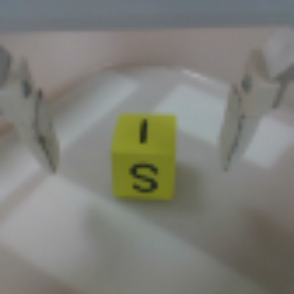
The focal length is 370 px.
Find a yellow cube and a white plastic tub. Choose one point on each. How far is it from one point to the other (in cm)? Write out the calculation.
Yellow cube: at (145, 159), depth ~ 17.5 cm
White plastic tub: at (71, 236), depth ~ 18.4 cm
Gap across the image ~ 5.3 cm
Depth gap = 18.4 - 17.5 = 0.9 cm
Distance = sqrt(gap across the image**2 + depth gap**2) = sqrt(5.3**2 + 0.9**2) = 5.4 cm
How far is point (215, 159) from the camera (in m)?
0.22
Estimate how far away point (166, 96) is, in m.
0.27
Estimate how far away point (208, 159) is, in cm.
22.4
